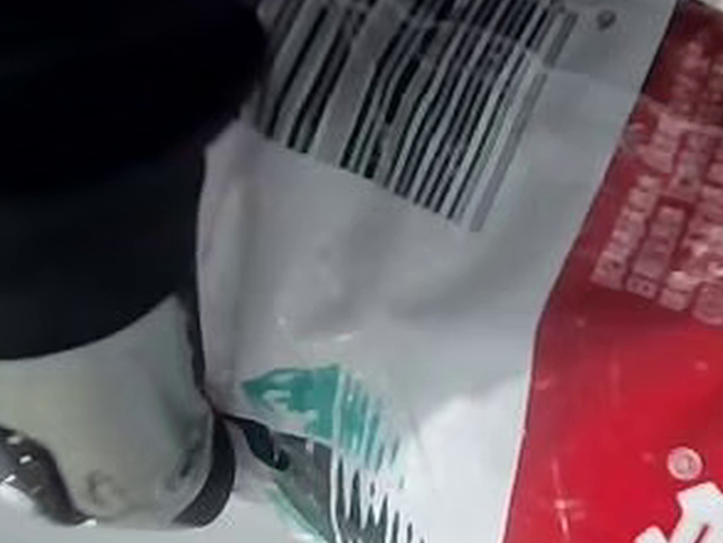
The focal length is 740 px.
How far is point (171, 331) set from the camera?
0.075 meters

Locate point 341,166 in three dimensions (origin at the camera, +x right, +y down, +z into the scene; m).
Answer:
(-0.002, -0.011, 0.077)

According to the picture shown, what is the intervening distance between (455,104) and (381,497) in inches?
1.72

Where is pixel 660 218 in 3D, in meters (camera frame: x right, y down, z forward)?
(0.029, -0.005, 0.069)

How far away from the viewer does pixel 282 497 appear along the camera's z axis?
0.094 metres

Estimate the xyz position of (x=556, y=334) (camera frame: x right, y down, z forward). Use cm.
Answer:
(1.9, 0.6, 7.0)

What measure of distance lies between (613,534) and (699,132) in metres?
0.041

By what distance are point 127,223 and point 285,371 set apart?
26 millimetres

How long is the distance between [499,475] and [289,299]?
0.028 m

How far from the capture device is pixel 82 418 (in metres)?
0.076

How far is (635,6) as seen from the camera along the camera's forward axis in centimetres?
7.6

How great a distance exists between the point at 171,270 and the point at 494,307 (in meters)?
0.030

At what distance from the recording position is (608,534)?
0.242 feet

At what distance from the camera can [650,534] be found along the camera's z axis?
0.072m

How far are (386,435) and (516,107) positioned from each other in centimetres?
3.7

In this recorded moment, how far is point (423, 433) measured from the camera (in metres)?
0.077

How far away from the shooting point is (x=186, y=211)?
2.69 inches

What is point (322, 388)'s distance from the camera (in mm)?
81
